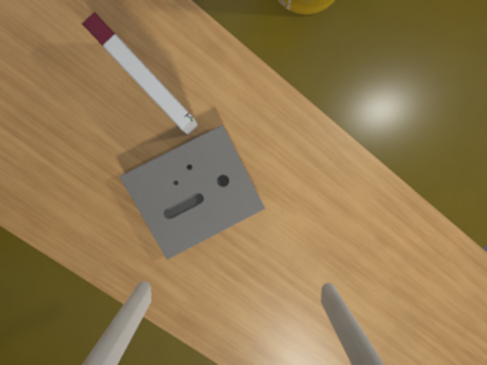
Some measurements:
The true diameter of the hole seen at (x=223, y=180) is 10 millimeters.
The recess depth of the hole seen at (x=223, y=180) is 8 millimeters.
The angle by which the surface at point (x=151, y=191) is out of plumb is 90°.
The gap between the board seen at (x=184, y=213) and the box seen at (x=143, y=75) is 6 millimeters.
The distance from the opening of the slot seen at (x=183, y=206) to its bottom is 6 millimeters.
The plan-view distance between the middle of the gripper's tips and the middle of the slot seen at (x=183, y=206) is 35 millimeters.
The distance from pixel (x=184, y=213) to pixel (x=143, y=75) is 104 millimeters.
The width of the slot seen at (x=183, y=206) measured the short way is 9 millimeters.
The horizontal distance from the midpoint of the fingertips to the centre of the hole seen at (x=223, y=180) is 31 millimeters.
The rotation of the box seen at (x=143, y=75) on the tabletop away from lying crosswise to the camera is 47°.
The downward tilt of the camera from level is 82°.
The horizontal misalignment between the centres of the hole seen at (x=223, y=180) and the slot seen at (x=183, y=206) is 37 millimeters.
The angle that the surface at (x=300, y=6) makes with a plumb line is 0°.
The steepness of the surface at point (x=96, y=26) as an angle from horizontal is 0°.
